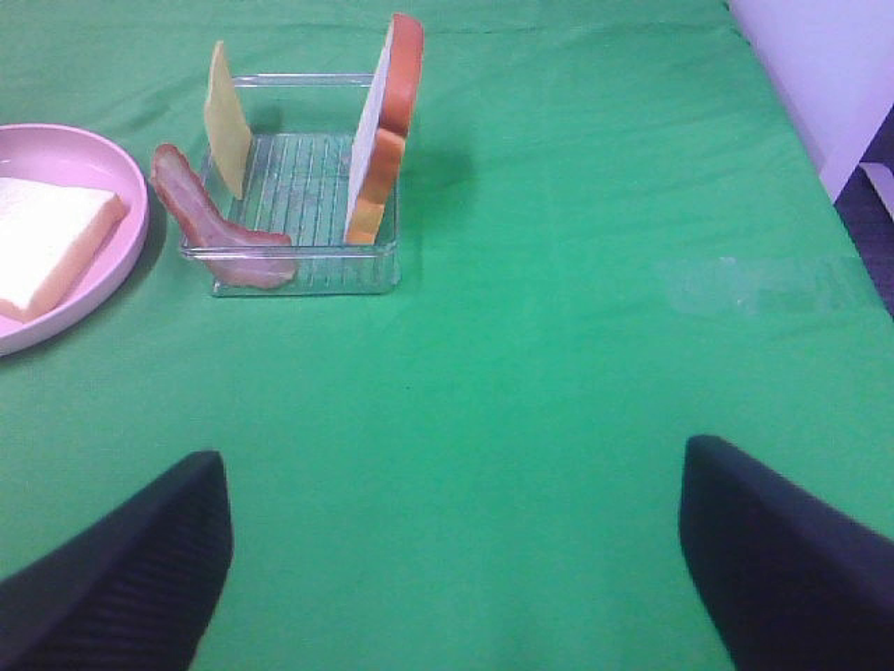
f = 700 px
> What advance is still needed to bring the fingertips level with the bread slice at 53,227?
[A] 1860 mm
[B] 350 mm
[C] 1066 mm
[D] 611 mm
B
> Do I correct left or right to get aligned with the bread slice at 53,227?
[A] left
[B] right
A
